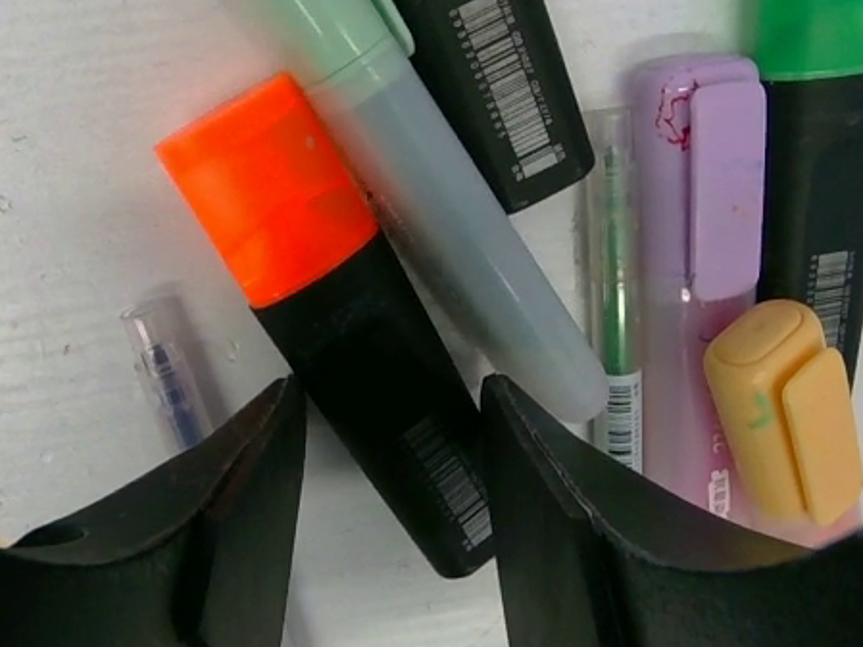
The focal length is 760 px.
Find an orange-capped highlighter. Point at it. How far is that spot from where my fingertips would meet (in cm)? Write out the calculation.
Where the fingertips would meet: pixel (388, 358), depth ≈ 14.9 cm
Orange-capped highlighter: pixel (779, 388), depth ≈ 13.6 cm
Forward = object depth - fingertip depth = 13.6 - 14.9 = -1.3 cm
Right of the fingertips ≈ 7.1 cm
Down from the fingertips ≈ 0.4 cm
Total distance = √(forward² + right² + down²) = √((-1.3)² + 7.1² + 0.4²) = 7.2 cm
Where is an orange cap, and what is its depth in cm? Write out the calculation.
Location: (258, 169)
Edges: (220, 108), (322, 275)
Apparent span = √((322 - 220)² + (275 - 108)²) = 196 px
Real span ≈ 3.2 cm
Depth = focal length × real span / apparent span = 760 × 3.2 / 196 = 12.4 cm
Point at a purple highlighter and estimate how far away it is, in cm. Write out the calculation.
Location: (698, 106)
Edges: (644, 290), (754, 290)
Apparent span = 754 - 644 = 110 px
Real span ≈ 2.1 cm
Depth = focal length × real span / apparent span = 760 × 2.1 / 110 = 14.5 cm
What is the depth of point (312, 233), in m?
0.12
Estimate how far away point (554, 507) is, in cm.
8.4
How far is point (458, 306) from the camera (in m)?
0.14
